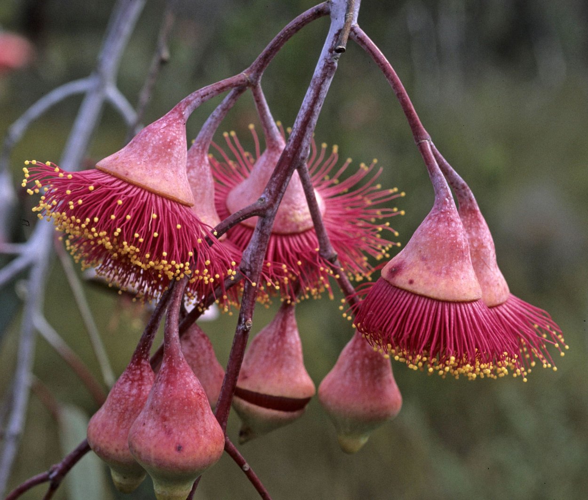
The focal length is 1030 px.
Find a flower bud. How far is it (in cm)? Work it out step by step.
Location: (176, 423)
Opposite edges: (176, 285), (176, 499)
Span in the image = 499 − 285 = 214 px
Real span ≈ 4.1 cm
Depth = focal length × real span / span in the image = 1030 × 4.1 / 214 = 19.7 cm
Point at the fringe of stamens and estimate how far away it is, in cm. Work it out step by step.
Location: (131, 232)
Opposite edges: (25, 178), (224, 278)
Span in the image = √((224 − 25)² + (278 − 178)²) = 223 px
Real span ≈ 4.7 cm
Depth = focal length × real span / span in the image = 1030 × 4.7 / 223 = 21.7 cm
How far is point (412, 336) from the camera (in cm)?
21.9
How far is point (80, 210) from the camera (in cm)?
22.0
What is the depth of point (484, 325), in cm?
21.7
